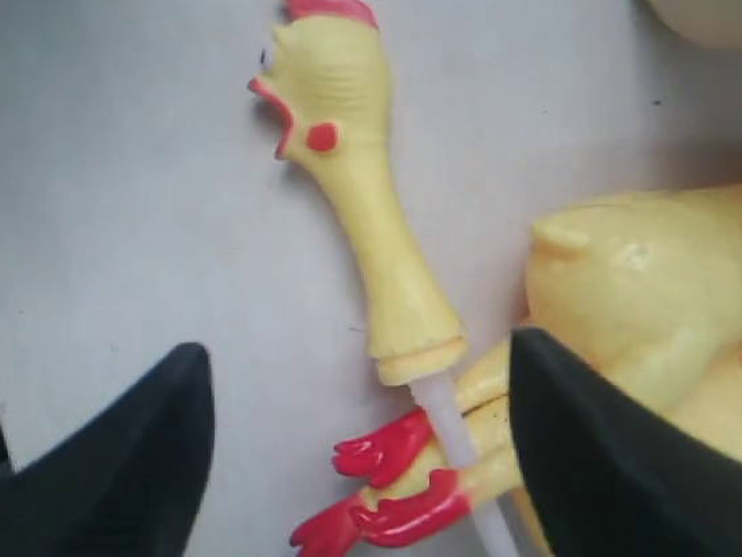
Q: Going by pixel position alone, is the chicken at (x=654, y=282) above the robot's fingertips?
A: yes
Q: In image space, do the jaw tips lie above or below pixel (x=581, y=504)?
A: above
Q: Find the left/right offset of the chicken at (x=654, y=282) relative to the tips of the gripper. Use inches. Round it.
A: 4 inches to the right
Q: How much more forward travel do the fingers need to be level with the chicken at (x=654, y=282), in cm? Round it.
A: 11 centimetres
